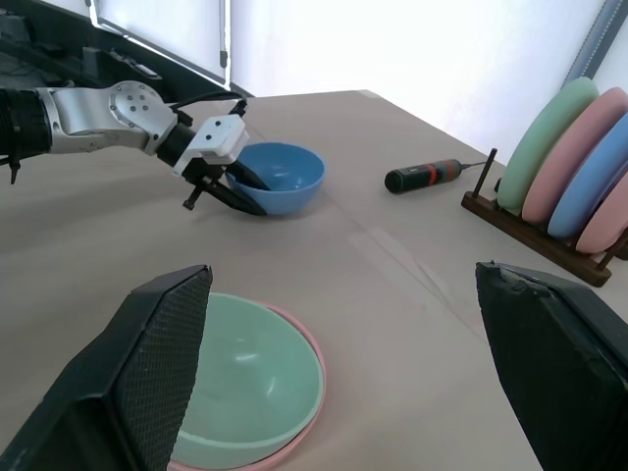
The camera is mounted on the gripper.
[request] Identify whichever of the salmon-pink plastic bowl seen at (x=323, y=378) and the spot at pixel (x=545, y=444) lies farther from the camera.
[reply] the salmon-pink plastic bowl seen at (x=323, y=378)
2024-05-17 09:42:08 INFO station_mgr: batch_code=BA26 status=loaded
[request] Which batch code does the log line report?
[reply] BA26
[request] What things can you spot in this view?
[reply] Bowls, plates in a brown rack, a black-and-red handheld tool, a robot arm, gripper jaws, a table
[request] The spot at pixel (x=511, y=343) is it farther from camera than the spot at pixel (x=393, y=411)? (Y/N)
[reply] N
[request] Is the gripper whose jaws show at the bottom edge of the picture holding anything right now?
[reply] No, its jaws are open and empty.
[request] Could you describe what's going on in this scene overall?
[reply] A robot workspace is set up on a pale grey-beige tabletop with tableware on it. A second robot arm reaches in from the left with its dark fingers at a bowl, while the near gripper's open jaws frame the foreground. More bowls sit close by, and colourful plates stand in a rack on the right.
